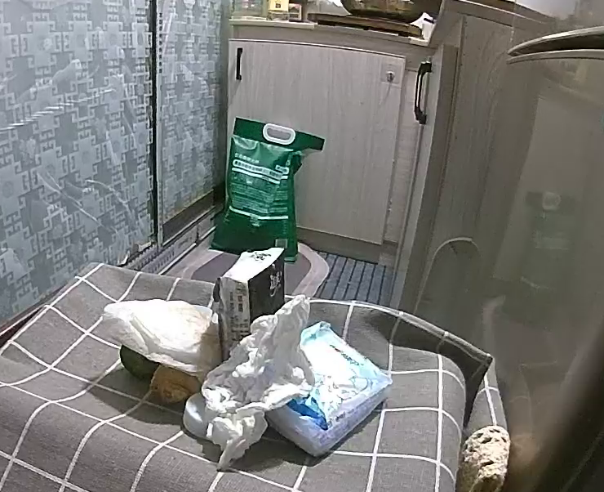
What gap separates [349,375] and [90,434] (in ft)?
0.45

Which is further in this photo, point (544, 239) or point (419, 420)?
point (544, 239)

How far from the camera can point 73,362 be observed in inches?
10.93

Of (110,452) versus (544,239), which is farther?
(544,239)

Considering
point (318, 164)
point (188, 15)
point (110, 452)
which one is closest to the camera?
point (110, 452)

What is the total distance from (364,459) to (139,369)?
0.450 ft

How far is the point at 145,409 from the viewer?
24.8 centimetres

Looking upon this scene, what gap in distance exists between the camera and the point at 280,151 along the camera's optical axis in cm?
153.0

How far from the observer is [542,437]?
9.01 inches

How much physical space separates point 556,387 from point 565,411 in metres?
0.01

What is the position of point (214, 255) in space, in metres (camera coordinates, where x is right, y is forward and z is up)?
(-0.264, 1.509, -0.027)

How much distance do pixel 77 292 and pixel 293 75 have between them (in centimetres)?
129.1

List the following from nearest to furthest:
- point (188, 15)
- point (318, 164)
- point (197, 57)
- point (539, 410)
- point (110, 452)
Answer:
point (110, 452)
point (539, 410)
point (188, 15)
point (197, 57)
point (318, 164)

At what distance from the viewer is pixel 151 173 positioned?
1.19 metres

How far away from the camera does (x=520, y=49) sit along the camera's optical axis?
436 millimetres

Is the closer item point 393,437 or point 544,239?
point 393,437

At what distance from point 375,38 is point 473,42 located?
3.009 ft

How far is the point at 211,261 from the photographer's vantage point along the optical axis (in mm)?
1479

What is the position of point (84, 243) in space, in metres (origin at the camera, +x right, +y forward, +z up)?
(-0.432, 0.946, 0.018)

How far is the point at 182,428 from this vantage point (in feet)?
0.78

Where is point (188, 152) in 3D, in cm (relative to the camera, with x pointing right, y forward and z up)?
(-32.7, 146.7, 28.8)

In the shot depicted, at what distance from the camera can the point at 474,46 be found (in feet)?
1.84

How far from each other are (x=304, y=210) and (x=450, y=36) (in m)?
1.08
